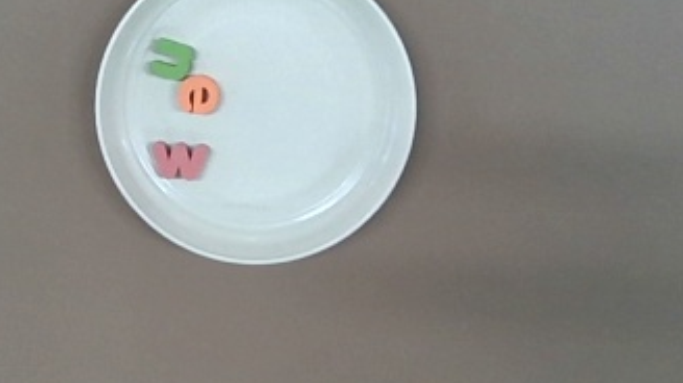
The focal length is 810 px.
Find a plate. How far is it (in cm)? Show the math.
Location: (309, 132)
Endpoints: (96, 107), (415, 107)
Apparent size = 415 - 96 = 319 px
Actual size: about 19.8 cm
Distance from the camera = focal length * actual size / apparent size = 810 * 19.8 / 319 = 50.3 cm
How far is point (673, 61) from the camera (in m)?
0.507
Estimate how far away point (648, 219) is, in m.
0.536
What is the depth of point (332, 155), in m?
0.526
